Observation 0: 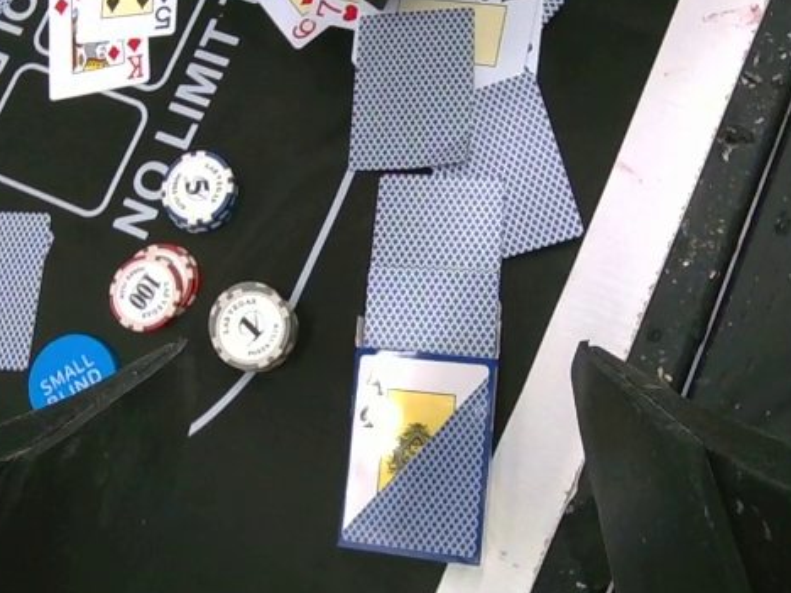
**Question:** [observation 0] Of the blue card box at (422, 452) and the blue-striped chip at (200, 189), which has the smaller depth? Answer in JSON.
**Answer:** {"estimate": "blue card box"}

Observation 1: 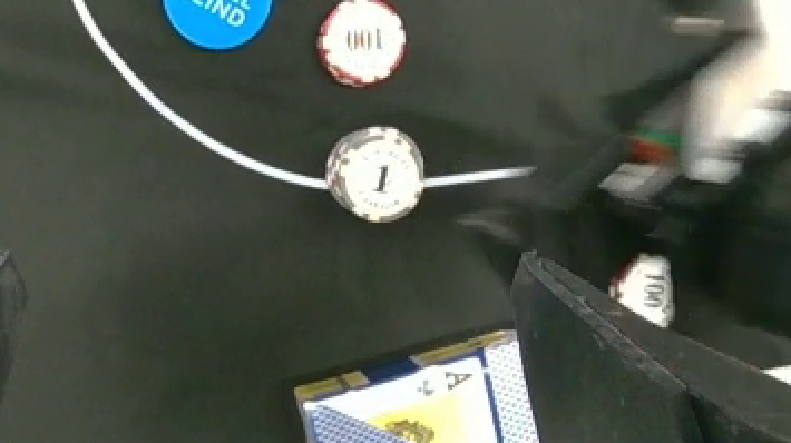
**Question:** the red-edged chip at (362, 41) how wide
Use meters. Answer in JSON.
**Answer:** {"estimate_m": 0.044}

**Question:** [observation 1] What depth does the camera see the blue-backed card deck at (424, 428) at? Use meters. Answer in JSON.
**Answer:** {"estimate_m": 0.406}

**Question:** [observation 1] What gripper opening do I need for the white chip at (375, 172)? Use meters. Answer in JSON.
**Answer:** {"estimate_m": 0.045}

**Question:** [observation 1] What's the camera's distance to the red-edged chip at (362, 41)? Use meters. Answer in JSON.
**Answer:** {"estimate_m": 0.412}

